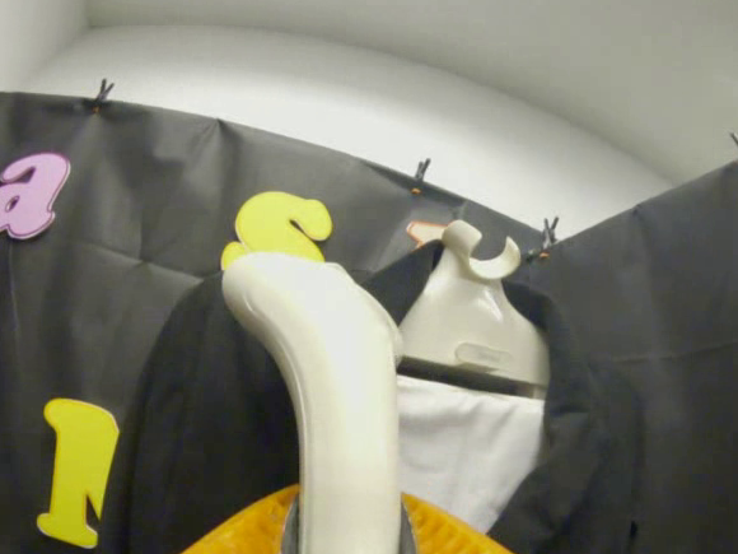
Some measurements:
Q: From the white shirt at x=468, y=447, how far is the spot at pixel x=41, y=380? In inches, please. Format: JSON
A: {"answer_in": 25.6}
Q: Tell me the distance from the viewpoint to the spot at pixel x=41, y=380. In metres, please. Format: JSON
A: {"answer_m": 0.484}
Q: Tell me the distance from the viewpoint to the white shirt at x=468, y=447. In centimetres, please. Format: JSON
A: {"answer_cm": 22.4}
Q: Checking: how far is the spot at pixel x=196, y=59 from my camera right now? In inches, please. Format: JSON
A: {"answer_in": 37.0}
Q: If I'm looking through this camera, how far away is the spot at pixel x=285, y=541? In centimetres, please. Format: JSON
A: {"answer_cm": 8.5}
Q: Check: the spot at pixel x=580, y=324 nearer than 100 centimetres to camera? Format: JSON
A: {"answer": true}
